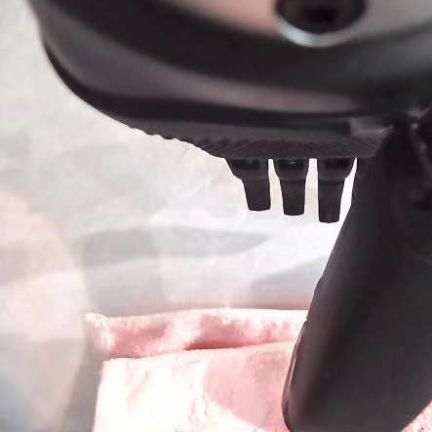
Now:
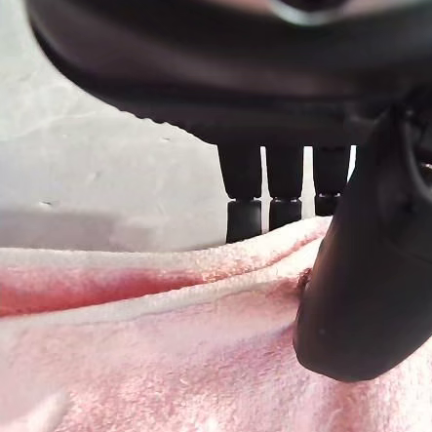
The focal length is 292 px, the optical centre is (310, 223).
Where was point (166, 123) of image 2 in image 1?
moved
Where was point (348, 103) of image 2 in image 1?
on the gripper
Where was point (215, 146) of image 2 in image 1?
moved
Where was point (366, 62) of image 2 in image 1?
on the gripper
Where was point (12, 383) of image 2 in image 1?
out of view
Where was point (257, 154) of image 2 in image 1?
on the gripper
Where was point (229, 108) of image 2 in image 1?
on the gripper
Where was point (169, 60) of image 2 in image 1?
on the gripper
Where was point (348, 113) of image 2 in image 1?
on the gripper
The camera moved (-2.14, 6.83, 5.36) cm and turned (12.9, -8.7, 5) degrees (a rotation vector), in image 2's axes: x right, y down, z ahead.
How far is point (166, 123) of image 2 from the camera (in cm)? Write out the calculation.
In image 1: it moved, so can't triangulate
Depth ≈ 5.1 cm
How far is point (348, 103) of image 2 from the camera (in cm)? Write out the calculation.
In image 1: it moves with the camera, so can't triangulate
Depth ≈ 5.6 cm
